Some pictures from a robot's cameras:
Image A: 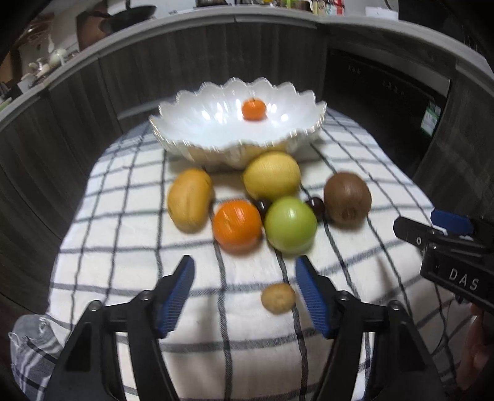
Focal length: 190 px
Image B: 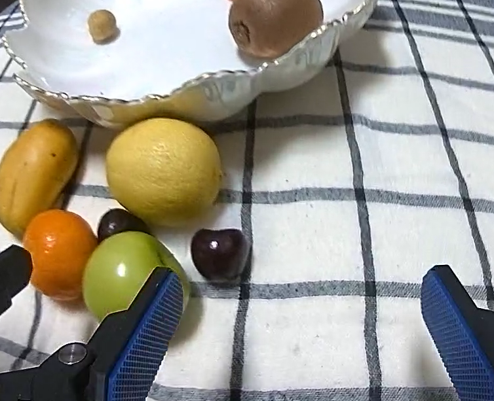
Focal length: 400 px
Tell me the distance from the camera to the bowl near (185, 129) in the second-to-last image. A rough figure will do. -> It's about 311 mm away.
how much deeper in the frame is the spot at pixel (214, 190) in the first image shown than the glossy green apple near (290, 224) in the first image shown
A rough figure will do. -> By about 85 mm.
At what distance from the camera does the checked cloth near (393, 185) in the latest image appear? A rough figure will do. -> Somewhere near 213 mm.
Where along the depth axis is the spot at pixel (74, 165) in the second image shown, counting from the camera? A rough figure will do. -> Maybe 237 mm.
